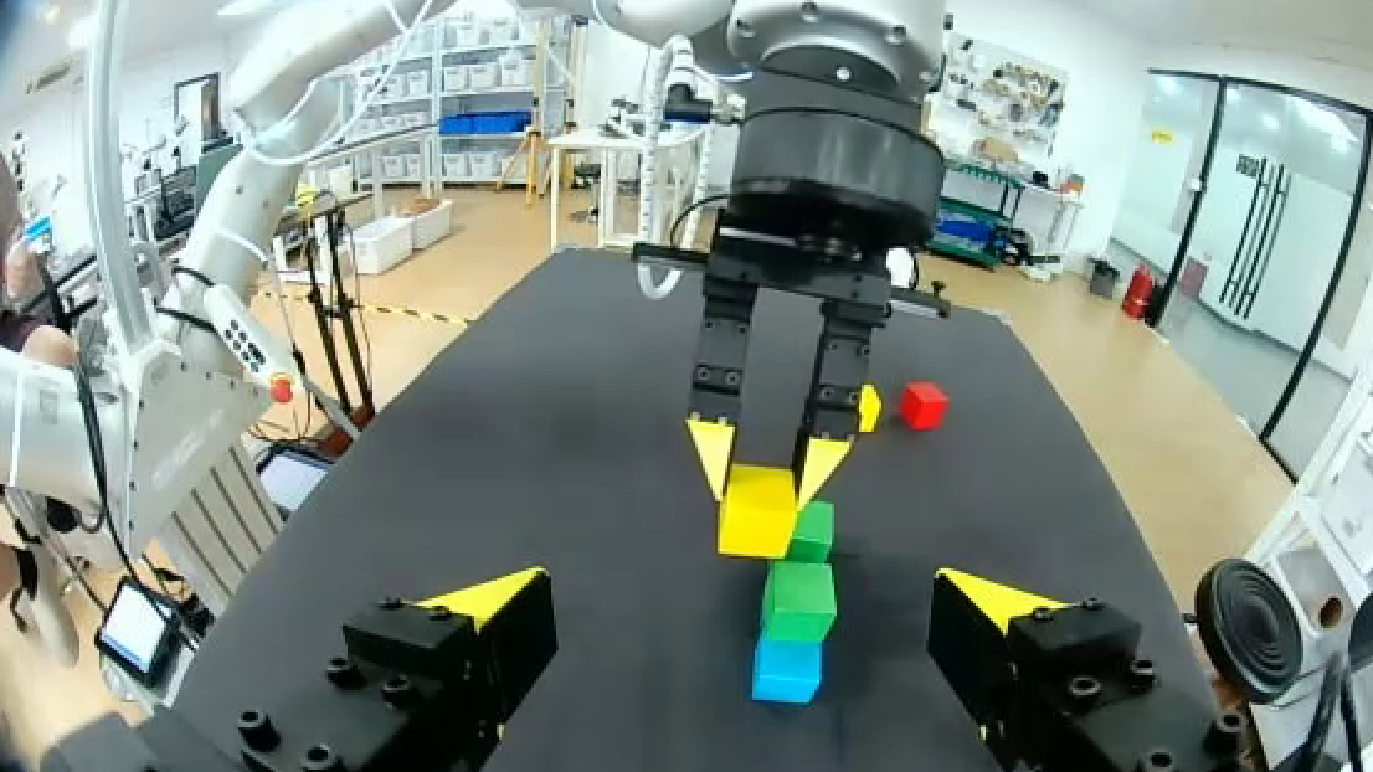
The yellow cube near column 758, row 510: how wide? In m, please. 0.03 metres
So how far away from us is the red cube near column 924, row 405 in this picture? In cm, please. 46 centimetres
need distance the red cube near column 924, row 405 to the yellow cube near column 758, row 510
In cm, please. 28 centimetres
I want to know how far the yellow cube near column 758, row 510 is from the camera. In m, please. 0.22 metres
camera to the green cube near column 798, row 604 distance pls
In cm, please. 23 centimetres
